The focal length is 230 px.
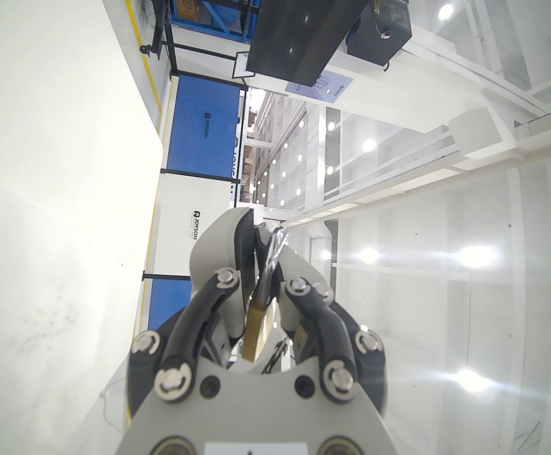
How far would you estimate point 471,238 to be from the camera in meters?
4.949

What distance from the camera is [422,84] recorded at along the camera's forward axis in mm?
3228

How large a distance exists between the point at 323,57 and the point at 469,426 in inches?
297.94

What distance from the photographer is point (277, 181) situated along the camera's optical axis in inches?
409.56

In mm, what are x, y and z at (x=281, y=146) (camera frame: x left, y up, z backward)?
(-274, 3692, -10226)

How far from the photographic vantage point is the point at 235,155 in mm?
3201

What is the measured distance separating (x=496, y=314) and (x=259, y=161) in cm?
927.8

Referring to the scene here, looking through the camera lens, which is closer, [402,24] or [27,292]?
[27,292]

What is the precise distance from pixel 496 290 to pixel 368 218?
150.17 inches

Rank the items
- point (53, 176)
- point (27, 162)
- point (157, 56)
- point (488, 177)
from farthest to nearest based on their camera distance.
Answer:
point (488, 177), point (157, 56), point (53, 176), point (27, 162)

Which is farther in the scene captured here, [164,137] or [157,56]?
[164,137]

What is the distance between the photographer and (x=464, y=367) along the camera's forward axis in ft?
15.844

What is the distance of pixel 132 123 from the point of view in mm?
385

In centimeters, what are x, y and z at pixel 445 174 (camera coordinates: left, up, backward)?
(-380.6, 118.0, -505.8)

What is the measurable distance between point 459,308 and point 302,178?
6838 mm

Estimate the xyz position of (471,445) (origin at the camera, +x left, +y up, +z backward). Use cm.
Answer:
(-435.6, -479.8, -439.0)

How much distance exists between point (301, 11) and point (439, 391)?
7695 mm

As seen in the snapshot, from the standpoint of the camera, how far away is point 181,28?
244.5 cm

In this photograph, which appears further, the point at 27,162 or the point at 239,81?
the point at 239,81

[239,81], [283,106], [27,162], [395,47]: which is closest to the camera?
[27,162]

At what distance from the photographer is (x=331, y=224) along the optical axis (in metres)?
9.366

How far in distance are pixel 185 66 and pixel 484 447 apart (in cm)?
903.6

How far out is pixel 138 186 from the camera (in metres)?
0.464
